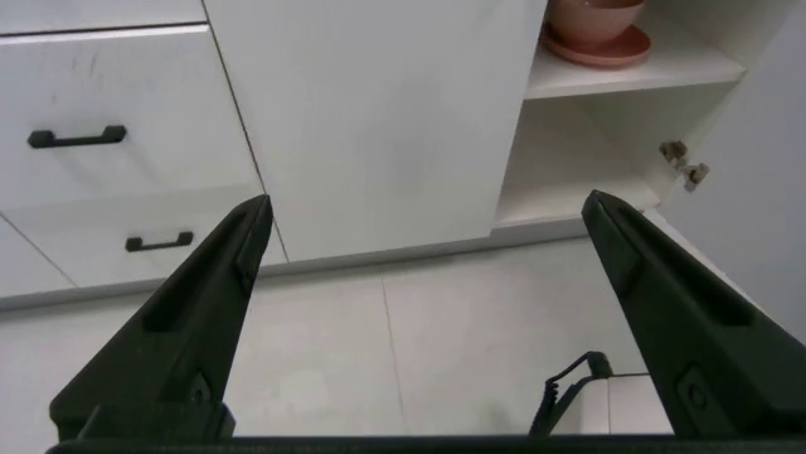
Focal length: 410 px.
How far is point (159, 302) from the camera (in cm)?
8.4
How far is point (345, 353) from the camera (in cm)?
75.5
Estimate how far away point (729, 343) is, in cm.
7.5
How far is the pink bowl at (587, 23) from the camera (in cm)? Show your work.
Real size ≈ 12.3 cm
Edge pixels: (549, 23), (631, 23)
Apparent size = 631 - 549 = 82 px
Depth = focal length · real size / apparent size = 410 · 12.3 / 82 = 61.5 cm
